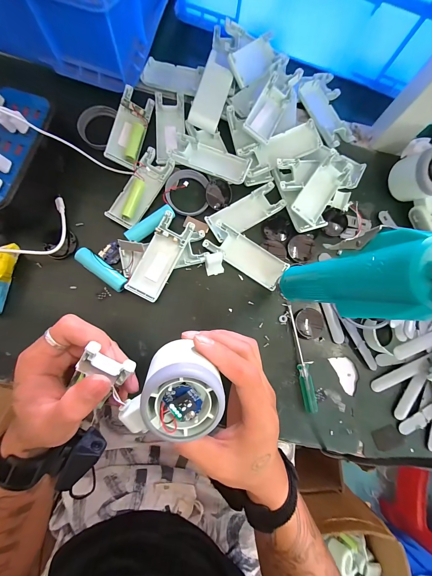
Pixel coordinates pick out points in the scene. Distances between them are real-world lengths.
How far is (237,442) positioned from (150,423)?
0.261ft

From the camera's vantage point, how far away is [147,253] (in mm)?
301

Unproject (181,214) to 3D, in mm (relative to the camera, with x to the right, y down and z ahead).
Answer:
(-45, -95, 323)

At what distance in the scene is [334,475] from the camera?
0.73 metres

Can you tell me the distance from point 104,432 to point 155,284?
0.33m

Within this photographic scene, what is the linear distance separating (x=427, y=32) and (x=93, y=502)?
776 mm

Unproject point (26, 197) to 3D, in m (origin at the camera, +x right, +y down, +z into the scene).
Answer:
(-0.224, -0.107, 0.295)

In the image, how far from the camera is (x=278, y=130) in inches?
13.06

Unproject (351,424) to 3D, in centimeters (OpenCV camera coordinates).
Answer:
(15.9, 16.1, 29.4)

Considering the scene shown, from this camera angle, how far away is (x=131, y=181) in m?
0.32

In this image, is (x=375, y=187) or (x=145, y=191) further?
(x=375, y=187)

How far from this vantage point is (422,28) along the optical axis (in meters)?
0.29

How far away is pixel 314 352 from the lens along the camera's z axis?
305 millimetres

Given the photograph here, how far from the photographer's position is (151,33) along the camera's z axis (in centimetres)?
35.0

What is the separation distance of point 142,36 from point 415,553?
5.062 ft

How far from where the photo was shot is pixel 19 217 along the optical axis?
0.30m

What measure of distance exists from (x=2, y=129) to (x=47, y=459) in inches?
13.51

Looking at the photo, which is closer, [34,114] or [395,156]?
[34,114]

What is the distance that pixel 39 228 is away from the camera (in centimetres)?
31.7

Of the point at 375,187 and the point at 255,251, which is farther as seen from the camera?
the point at 375,187

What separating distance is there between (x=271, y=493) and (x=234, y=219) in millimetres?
306
